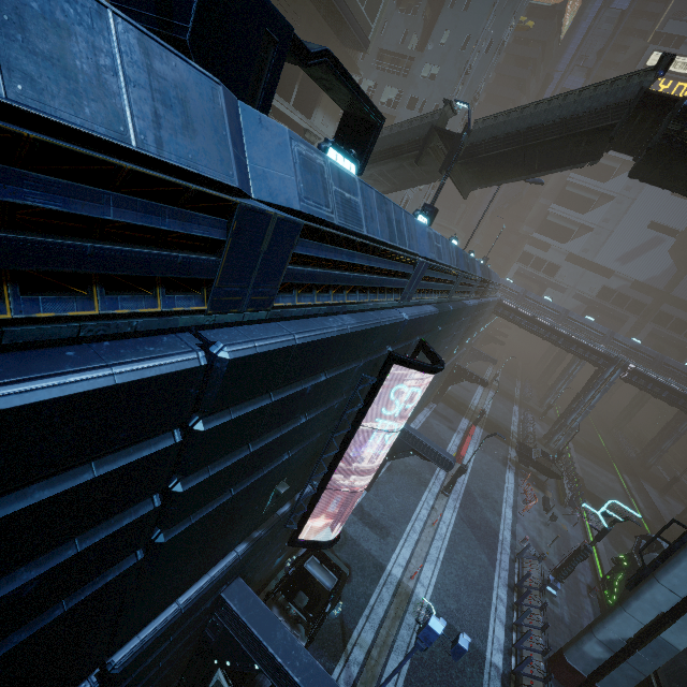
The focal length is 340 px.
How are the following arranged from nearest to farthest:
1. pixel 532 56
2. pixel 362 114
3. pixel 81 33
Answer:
pixel 81 33
pixel 362 114
pixel 532 56

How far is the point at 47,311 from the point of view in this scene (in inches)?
90.2

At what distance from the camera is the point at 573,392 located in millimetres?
73562

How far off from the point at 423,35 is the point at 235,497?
50189mm

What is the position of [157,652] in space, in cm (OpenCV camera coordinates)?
(-356, 591, 657)

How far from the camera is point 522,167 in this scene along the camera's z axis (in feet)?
55.0

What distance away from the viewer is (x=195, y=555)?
608 centimetres

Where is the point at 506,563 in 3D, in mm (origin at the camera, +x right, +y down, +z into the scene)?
(9350, 12621, 19750)

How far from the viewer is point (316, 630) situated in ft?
36.6

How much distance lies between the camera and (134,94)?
2.31 meters

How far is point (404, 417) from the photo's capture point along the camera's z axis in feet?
70.4

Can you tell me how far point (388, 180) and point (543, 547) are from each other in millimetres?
25132

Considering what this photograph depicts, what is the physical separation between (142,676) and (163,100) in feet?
30.9

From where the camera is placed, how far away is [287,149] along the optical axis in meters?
3.87

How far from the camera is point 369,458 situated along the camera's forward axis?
18062 millimetres

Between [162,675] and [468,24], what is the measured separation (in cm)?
4794

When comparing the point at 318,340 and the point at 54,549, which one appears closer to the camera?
the point at 54,549

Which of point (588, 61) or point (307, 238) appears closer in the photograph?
point (307, 238)

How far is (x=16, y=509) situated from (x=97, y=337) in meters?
1.28

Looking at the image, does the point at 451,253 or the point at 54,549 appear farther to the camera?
the point at 451,253

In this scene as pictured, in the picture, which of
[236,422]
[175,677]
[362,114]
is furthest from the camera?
[175,677]

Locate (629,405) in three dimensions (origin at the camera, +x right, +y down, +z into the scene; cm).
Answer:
(4955, 1069, 5950)

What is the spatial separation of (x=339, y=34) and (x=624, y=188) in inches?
2515
